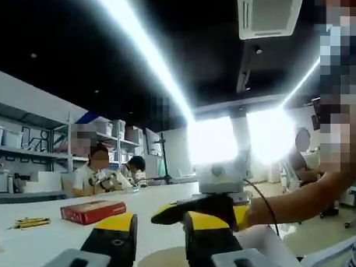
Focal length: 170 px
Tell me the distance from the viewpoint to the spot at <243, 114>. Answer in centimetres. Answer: 495.5 centimetres
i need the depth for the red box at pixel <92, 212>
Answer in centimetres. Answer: 46.7 centimetres
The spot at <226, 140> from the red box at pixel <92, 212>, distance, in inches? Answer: 184.2 inches
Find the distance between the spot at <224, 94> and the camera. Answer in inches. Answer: 176.3 inches
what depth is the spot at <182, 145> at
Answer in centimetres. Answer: 513.8 centimetres
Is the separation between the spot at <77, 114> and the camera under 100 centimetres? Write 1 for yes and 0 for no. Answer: 0
